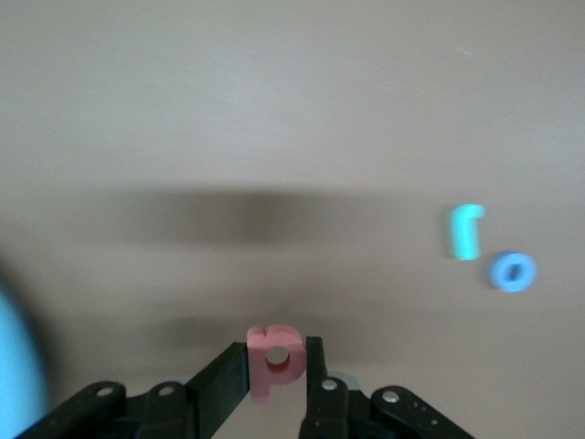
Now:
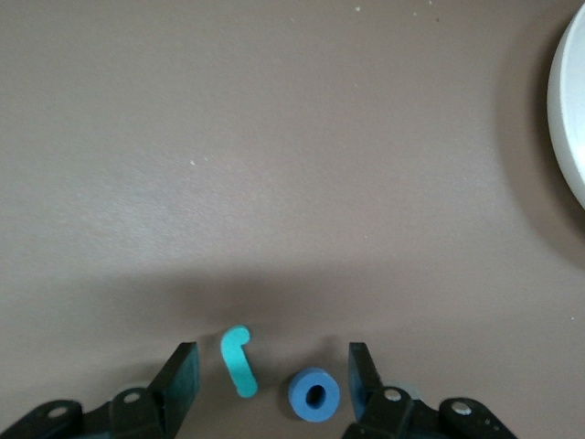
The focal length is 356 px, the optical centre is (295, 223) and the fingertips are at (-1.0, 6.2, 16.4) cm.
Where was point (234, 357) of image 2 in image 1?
[460, 226]
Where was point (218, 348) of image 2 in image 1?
[446, 218]
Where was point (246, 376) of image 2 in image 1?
[470, 243]
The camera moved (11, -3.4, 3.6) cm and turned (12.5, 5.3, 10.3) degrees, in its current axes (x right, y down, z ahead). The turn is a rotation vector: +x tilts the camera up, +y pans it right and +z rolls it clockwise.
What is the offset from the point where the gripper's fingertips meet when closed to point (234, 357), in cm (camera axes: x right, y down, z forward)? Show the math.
Match in image 1: (460, 226)
Lens distortion: small
Without the rotation = (460, 226) rotated by (-12.5, -5.3, -10.3) degrees = (429, 277)
Shift in x = 429 - 234 = 195 px
Pixels from centre = 429 - 295 = 134 px
Depth = (focal length * move right - pixels from centre * move ahead) / shift = (356 * 11 - 134 * 3.6) / 195 = (3916 - 482.4) / 195 = 3433.6 / 195 = 17.6 cm
Right of the camera = (x - centre x) * depth / focal length = (234 - 295) * 17.6 / 356 = -3.0 cm
Down from the camera = (y - centre y) * depth / focal length = (357 - 223) * 17.6 / 356 = 6.6 cm
Offset = (right, down, depth) - fingertips = (-3.0, 6.6, 17.6) - (-1.0, 6.2, 16.4) = (-2.0, 0.4, 1.2) cm
Between the fingers? maybe
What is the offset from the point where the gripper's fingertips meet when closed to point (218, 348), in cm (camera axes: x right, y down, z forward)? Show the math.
Match in image 1: (446, 218)
Lens distortion: small
Without the rotation = (446, 218) rotated by (-12.5, -5.3, -10.3) degrees = (414, 271)
Shift in x = 414 - 218 = 196 px
Pixels from centre = 414 - 295 = 119 px
Depth = (focal length * move right - pixels from centre * move ahead) / shift = (356 * 11 - 119 * 3.6) / 196 = (3916 - 428.4) / 196 = 3487.6 / 196 = 17.8 cm
Right of the camera = (x - centre x) * depth / focal length = (218 - 295) * 17.8 / 356 = -3.9 cm
Down from the camera = (y - centre y) * depth / focal length = (348 - 223) * 17.8 / 356 = 6.2 cm
Offset = (right, down, depth) - fingertips = (-3.9, 6.2, 17.8) - (-1.0, 6.2, 16.4) = (-2.9, 0.0, 1.4) cm
Between the fingers? maybe
